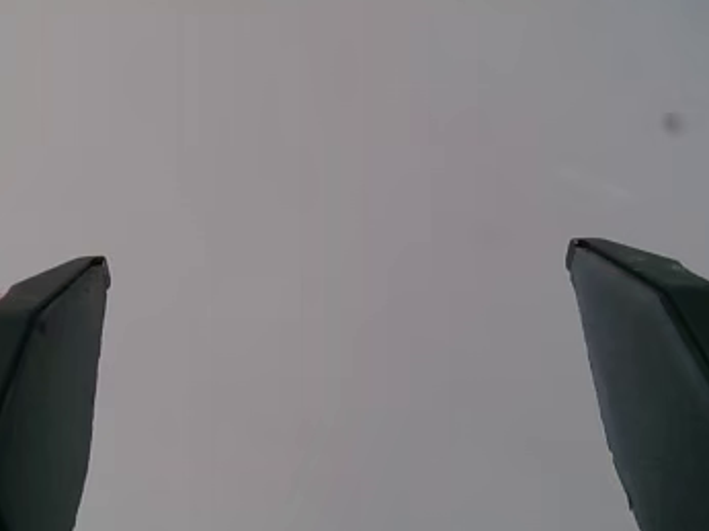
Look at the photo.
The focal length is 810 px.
I'd like the distance from the camera to the point at <603, 218>. Measure in inches. No need to be exact.
8

Identify whichever of the point at <48, 429> and the point at <378, 95> lies farther from the camera.
point at <378, 95>

From the camera, how far is the point at <566, 126>? Measure in inches. No need to be exact.
9

Under 5 inches from the camera, the point at <93, 33>? Answer yes or no.
No.

is the point at <97, 35> closer than 22 inches to the camera
Answer yes or no.
Yes.

Give me the depth of the point at <33, 349>. Measure in inches. No need to be exact.
4

